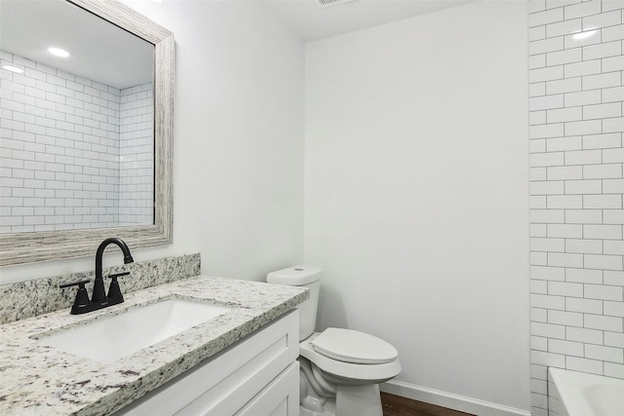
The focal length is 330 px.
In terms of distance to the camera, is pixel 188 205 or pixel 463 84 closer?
pixel 188 205

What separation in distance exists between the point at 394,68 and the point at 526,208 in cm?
118

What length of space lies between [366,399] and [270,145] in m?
1.51

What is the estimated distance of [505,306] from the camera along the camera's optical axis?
1.90 m

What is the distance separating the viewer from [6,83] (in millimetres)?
905

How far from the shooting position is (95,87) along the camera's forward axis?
1.13 m

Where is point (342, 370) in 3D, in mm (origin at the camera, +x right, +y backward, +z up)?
(151, -1644, -799)

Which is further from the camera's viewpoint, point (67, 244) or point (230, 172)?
point (230, 172)

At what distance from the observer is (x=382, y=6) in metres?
2.04

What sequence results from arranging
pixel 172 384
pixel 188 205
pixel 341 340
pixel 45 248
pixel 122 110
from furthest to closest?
pixel 341 340
pixel 188 205
pixel 122 110
pixel 45 248
pixel 172 384

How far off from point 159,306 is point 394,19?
7.08 ft

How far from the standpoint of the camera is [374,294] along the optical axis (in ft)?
7.36

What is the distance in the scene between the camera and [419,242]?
2121 mm

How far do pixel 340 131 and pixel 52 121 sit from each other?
1709 millimetres

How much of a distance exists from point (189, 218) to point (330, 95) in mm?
1426

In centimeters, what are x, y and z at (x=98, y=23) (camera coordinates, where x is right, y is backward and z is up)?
(-72, -114, 63)

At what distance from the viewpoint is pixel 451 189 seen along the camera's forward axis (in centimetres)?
204

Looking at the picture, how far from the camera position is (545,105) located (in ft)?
5.98

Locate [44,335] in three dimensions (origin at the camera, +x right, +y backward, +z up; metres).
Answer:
(-0.66, -0.83, -0.32)

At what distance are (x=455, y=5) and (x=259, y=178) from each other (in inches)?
62.2

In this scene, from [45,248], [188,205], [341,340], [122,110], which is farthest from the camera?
[341,340]

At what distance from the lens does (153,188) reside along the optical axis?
1324 mm

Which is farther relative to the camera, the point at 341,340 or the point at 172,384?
the point at 341,340
